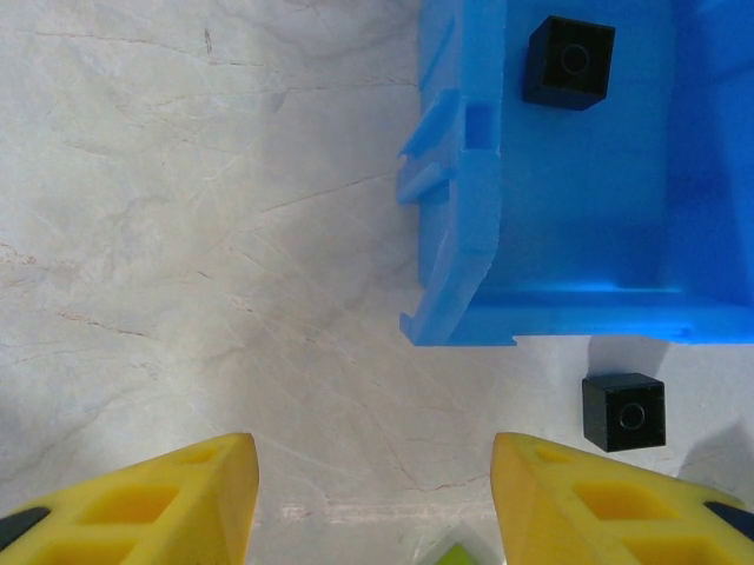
so is the blue tray at (x=471, y=234) left of the tool tip or what
nope
How far is the blue tray at (x=471, y=234) displaced vertically from the end effector's aim, in the end effector frame?
3.3 cm up
how far till the fingertips are even with the blue tray at (x=471, y=234)
4.1 cm
